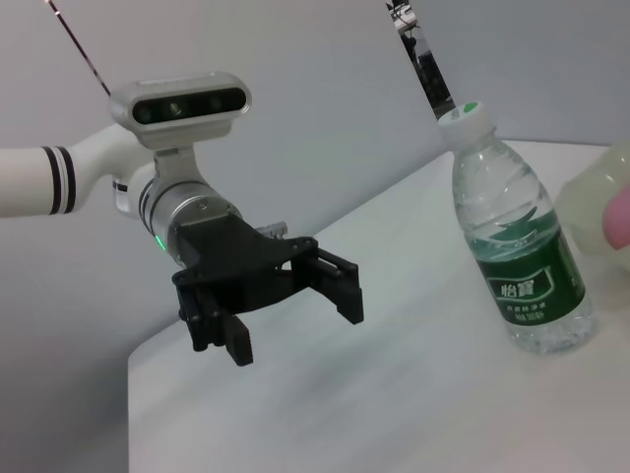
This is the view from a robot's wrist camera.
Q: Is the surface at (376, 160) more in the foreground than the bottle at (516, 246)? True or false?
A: false
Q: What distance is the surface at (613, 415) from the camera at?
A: around 35.3 centimetres
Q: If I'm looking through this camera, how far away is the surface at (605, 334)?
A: around 41.5 centimetres
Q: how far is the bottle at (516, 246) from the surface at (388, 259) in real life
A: around 30.9 centimetres
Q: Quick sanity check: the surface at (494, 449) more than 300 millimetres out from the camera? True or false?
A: true
